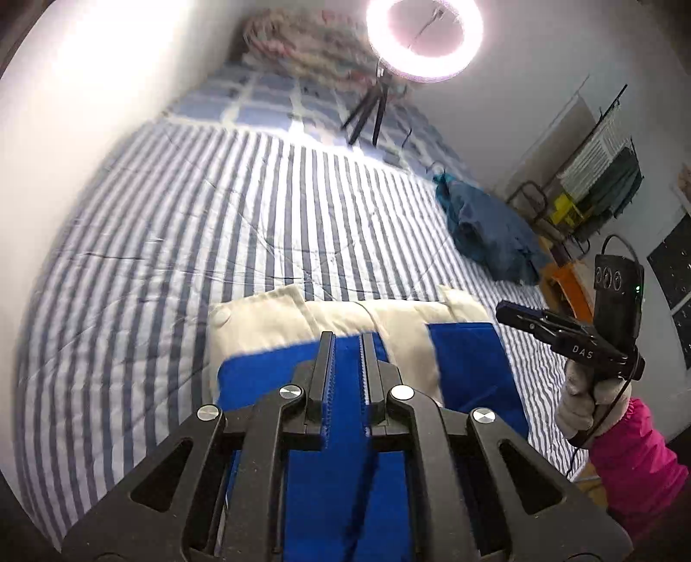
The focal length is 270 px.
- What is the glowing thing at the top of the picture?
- A ring light
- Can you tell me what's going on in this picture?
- A blue and cream garment lies on a striped bed covering in front of gripper jaws, while a gloved hand at the right holds another gripper and a lit lamp stands behind.
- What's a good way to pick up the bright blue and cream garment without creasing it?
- Grip two edges and lift gently
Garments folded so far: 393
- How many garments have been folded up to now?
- 393 garments
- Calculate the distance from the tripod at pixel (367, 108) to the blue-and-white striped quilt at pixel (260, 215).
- Around 42.6 cm, point to point.
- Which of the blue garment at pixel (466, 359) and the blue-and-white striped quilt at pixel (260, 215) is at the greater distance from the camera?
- Farther: the blue-and-white striped quilt
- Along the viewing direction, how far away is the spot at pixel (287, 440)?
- It's about 6.3 cm away.
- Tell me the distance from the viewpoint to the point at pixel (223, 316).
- 20.1 cm or so.
